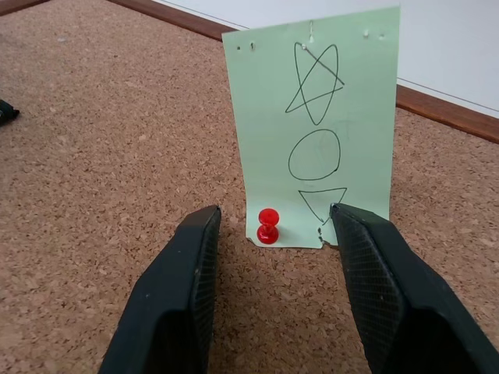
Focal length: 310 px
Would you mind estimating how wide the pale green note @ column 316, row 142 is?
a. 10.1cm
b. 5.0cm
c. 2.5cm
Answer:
b
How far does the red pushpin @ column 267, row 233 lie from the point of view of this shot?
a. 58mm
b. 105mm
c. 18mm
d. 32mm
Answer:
b
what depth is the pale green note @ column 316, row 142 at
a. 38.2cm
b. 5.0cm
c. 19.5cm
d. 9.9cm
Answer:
d
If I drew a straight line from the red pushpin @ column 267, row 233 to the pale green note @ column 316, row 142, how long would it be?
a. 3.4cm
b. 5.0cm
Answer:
a
